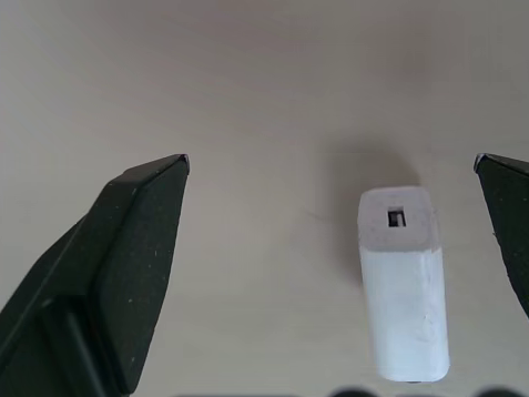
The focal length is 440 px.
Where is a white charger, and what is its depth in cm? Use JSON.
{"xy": [398, 237], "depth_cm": 12.5}
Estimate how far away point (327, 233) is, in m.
0.154
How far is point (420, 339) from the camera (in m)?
0.127
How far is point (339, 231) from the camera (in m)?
0.153
